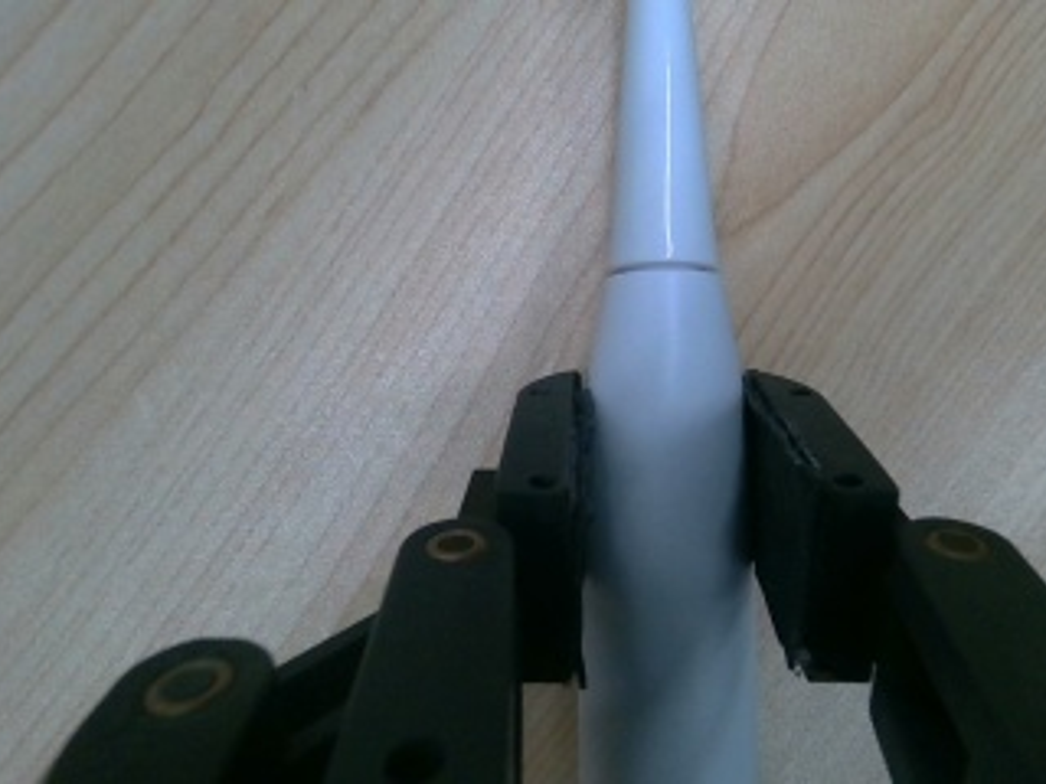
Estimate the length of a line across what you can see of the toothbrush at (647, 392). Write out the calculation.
Real size: about 1.9 cm
Opposite edges: (590, 392), (740, 392)
Apparent size = 740 - 590 = 150 px
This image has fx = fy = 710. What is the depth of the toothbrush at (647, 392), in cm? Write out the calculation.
Distance = focal length * real size / apparent size = 710 * 1.9 / 150 = 9.0 cm
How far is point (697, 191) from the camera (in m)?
0.09
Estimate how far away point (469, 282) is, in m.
0.11
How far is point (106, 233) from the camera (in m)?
0.11
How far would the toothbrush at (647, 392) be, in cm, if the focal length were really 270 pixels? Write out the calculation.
Distance = focal length * real size / apparent size = 270 * 1.9 / 150 = 3.4 cm
